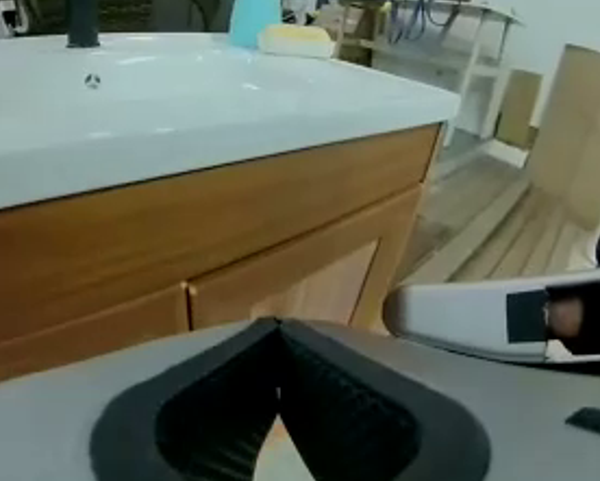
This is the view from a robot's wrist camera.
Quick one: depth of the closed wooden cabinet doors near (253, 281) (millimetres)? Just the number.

239

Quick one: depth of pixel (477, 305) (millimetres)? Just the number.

128

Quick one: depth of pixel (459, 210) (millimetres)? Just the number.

1310

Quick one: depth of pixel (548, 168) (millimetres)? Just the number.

1817

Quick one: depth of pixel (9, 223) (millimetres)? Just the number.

109

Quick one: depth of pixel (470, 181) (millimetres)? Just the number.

1554

